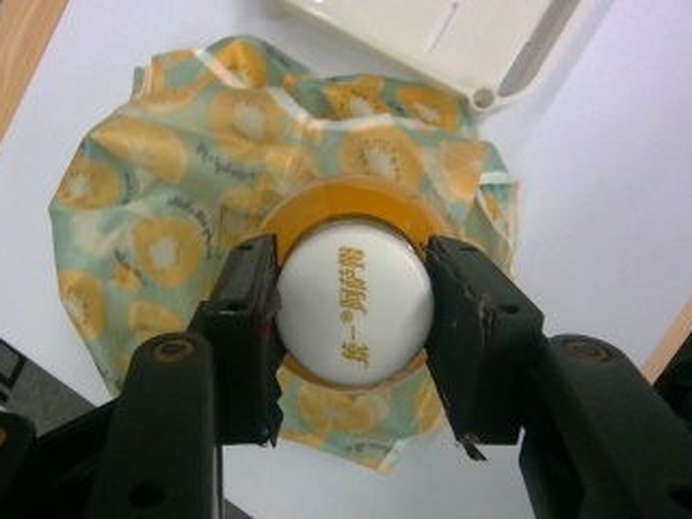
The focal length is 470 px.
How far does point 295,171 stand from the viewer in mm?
264

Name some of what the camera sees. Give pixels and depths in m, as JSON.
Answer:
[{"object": "pale counter", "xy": [606, 161], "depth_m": 0.323}, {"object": "fruit-print cloth", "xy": [176, 217], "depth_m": 0.276}]

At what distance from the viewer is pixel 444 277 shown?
0.309ft

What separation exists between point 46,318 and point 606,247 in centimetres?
42.4

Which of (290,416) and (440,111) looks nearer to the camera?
(290,416)

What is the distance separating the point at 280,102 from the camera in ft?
0.843

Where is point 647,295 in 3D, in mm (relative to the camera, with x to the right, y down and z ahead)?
(198, 24, 324)

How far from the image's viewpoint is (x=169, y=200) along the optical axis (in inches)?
10.73

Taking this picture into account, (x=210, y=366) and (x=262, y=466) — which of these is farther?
(x=262, y=466)

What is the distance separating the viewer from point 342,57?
332mm

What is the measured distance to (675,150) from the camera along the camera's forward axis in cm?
31.9

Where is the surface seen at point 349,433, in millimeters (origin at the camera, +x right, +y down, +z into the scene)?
(1, 102, 276)

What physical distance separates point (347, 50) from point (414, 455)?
29.0cm

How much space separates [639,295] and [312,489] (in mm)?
265

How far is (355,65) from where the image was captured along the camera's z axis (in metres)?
0.331

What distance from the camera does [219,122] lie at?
259 mm

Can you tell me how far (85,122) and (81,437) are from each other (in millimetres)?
364

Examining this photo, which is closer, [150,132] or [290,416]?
[150,132]
